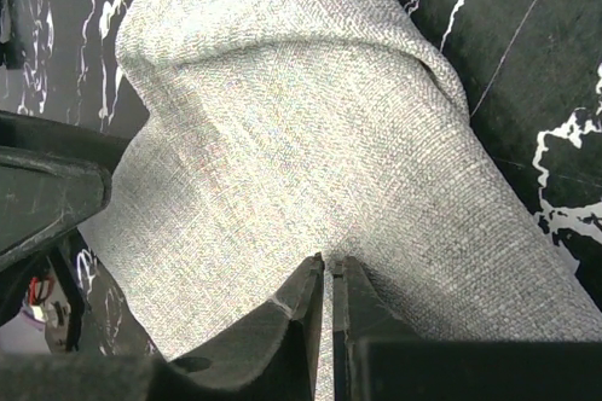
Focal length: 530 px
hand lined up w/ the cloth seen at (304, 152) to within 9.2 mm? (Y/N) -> N
